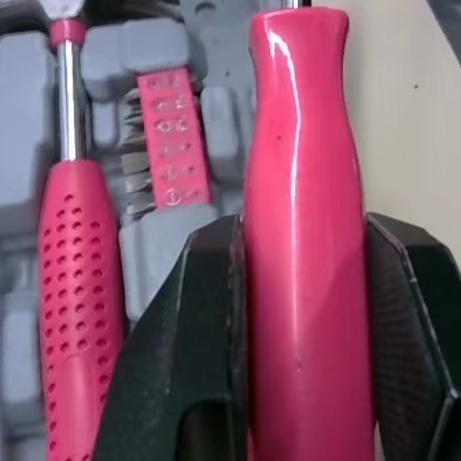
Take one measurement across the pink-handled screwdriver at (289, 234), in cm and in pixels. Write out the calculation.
Real size ≈ 1.9 cm
Edge pixels: (245, 235), (364, 233)
Size in the image = √((364 - 245)² + (235 - 233)²) = 119 px
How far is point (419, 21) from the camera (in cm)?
19.1
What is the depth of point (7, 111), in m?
0.16
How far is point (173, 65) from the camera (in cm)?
16.5
